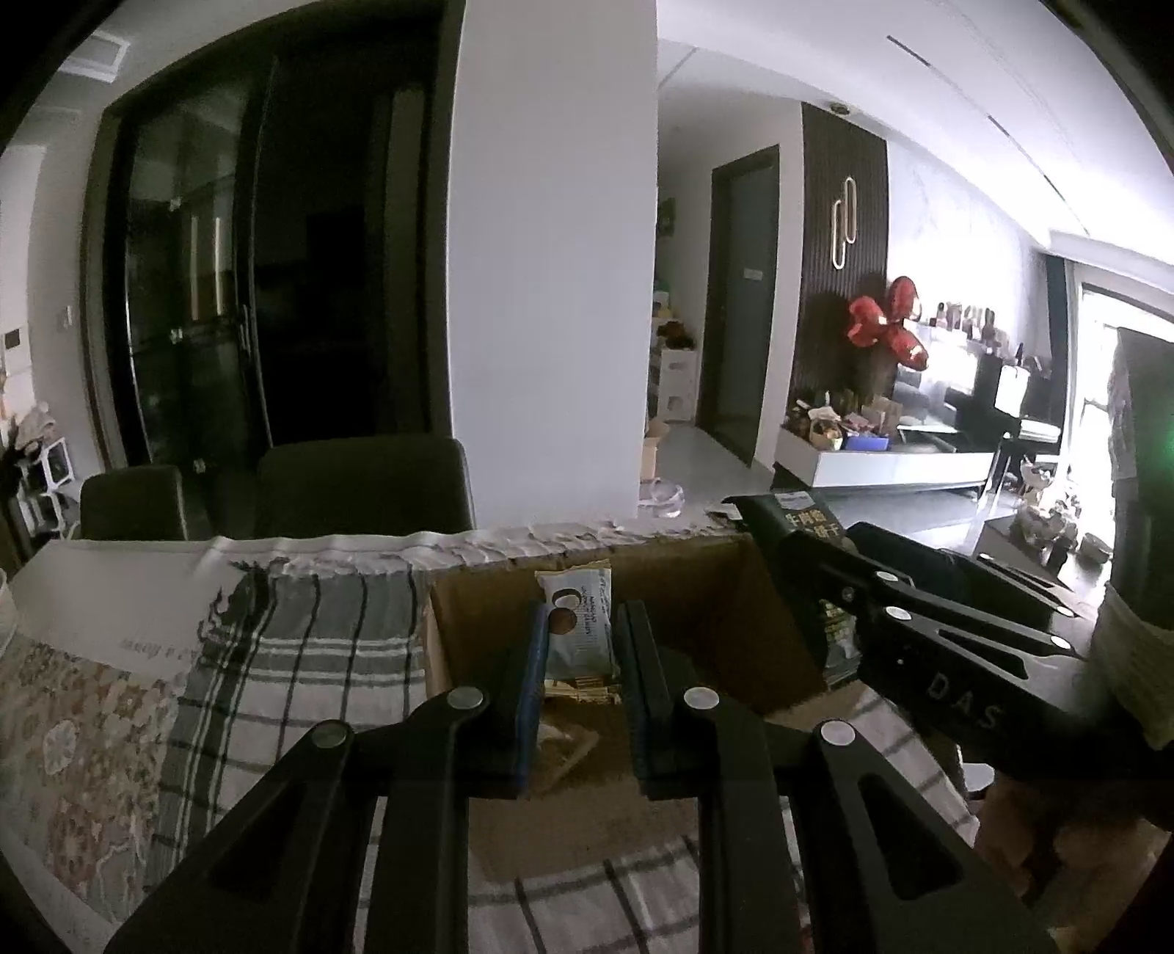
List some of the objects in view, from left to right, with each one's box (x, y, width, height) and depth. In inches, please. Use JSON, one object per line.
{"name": "dark chair", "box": [255, 434, 219, 104], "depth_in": 24.5}
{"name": "cardboard box", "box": [424, 536, 400, 346], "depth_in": 13.0}
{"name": "cardboard box", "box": [640, 418, 31, 64], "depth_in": 77.6}
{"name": "blue box", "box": [842, 433, 47, 18], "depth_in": 79.2}
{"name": "red balloon", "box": [847, 296, 41, 52], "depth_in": 77.6}
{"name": "cardboard box", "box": [861, 396, 42, 44], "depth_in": 83.0}
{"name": "red balloon", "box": [886, 325, 42, 46], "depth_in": 73.2}
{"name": "red balloon", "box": [886, 276, 31, 48], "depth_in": 77.0}

